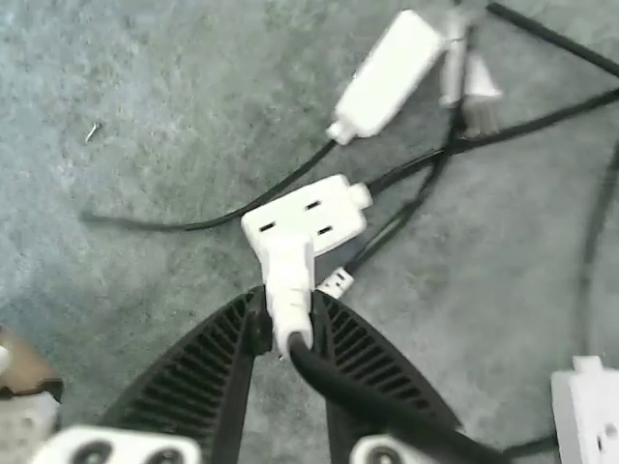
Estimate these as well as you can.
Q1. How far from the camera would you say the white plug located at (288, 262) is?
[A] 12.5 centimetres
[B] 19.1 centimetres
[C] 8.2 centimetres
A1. A

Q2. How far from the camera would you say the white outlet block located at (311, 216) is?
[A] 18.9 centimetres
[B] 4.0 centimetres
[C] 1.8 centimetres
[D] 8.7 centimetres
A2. A

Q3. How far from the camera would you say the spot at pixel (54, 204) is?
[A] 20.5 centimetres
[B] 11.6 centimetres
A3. A

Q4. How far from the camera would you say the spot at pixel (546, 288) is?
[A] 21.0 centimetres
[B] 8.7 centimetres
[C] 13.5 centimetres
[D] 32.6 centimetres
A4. A

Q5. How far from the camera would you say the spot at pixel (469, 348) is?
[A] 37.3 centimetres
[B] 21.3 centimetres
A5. B

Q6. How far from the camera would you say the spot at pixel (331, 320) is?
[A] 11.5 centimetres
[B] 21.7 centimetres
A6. A

